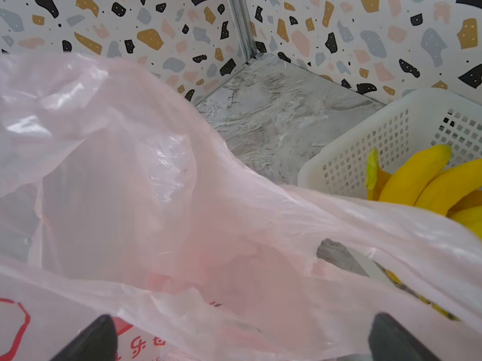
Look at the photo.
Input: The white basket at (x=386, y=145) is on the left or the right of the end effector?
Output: right
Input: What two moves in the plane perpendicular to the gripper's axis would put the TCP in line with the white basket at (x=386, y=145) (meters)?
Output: right: 0.221m, then down: 0.064m
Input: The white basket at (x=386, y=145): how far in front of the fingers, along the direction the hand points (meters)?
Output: 0.341m
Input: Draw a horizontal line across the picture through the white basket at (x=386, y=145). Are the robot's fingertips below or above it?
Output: below
